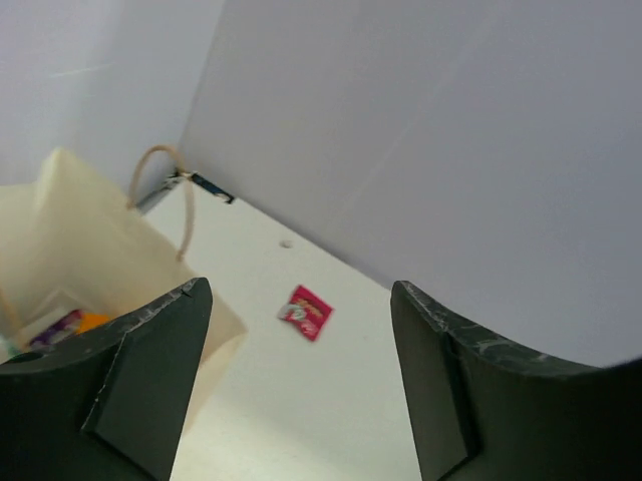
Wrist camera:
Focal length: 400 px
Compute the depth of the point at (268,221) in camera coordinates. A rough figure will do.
0.90 m.

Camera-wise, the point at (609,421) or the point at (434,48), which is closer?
The point at (609,421).

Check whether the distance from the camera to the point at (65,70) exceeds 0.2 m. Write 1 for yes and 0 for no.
1

